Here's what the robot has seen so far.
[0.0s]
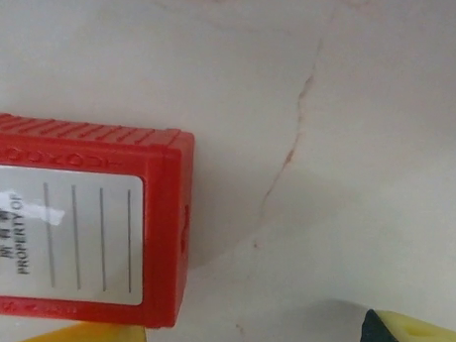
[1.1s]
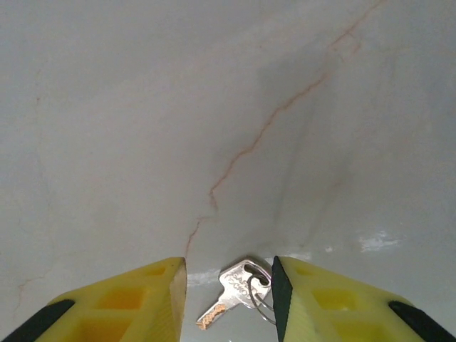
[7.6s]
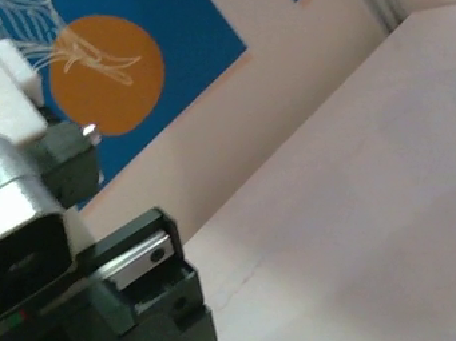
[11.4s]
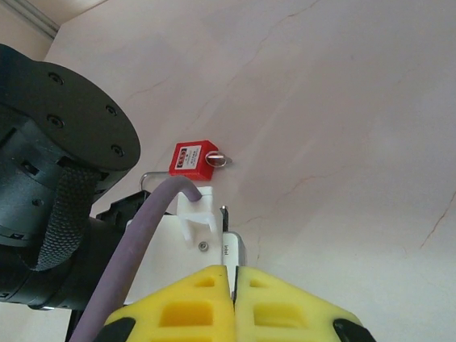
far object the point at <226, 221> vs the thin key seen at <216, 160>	the thin key seen at <216, 160>
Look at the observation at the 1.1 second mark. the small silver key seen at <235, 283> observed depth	13.4 centimeters
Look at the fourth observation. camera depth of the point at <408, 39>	27.8 centimeters
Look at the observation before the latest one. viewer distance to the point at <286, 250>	57.0 centimeters
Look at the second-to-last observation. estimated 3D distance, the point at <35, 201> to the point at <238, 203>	63.9 centimeters
